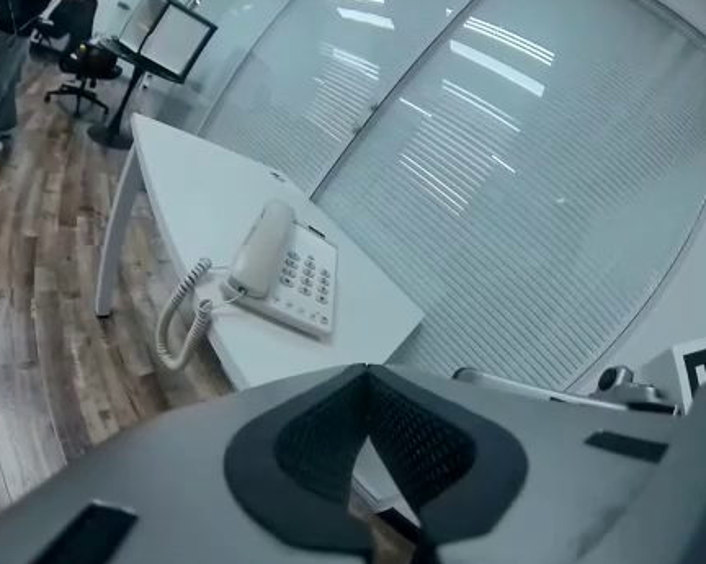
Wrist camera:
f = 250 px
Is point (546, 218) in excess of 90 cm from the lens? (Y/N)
N
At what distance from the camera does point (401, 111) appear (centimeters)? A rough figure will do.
75 cm
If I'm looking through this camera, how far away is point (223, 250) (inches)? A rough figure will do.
14 in
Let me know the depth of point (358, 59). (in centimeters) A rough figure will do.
78 cm
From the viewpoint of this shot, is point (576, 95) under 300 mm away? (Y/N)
N
